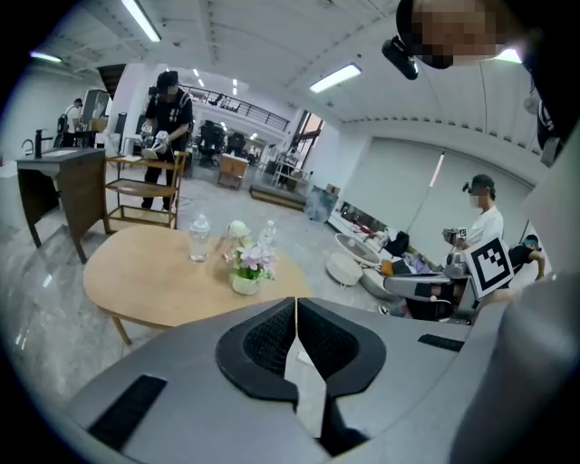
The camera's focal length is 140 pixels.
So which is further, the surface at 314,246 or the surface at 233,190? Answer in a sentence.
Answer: Between the surface at 314,246 and the surface at 233,190, the one lying at greater depth is the surface at 233,190.
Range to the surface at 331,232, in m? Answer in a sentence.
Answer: In camera coordinates, the surface at 331,232 has a depth of 3.10 meters.
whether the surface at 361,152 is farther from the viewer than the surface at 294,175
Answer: no
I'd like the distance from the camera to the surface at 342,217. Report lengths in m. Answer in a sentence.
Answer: From where the picture was taken, the surface at 342,217 is about 3.29 meters away.
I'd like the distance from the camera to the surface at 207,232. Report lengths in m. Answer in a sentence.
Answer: Measured from the camera, the surface at 207,232 is 0.48 meters away.
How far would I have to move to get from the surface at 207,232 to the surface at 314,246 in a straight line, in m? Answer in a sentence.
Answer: The direct distance between the surface at 207,232 and the surface at 314,246 works out to 1.79 meters.
